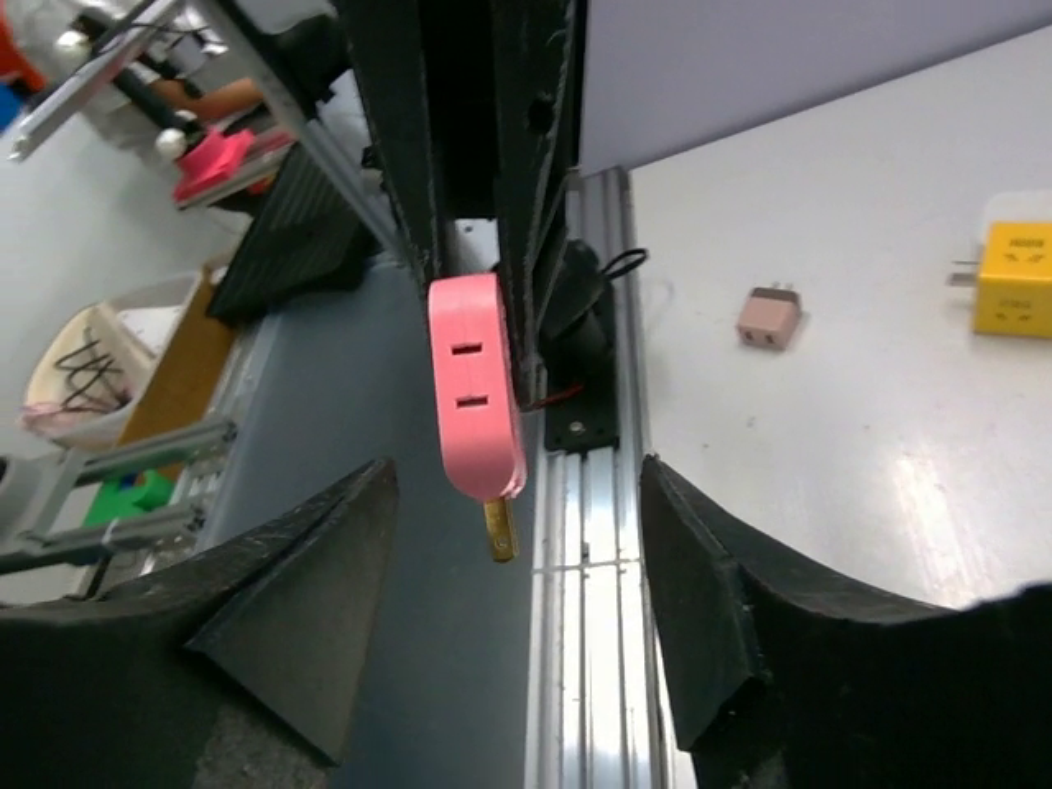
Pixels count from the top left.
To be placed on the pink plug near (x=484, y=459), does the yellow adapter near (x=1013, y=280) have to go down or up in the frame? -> down
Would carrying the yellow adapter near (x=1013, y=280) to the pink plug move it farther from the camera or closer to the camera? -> closer
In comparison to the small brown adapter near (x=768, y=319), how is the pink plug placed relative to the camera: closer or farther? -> closer
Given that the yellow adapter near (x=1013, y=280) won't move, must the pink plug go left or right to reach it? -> right
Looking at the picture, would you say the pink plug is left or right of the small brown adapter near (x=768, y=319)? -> left
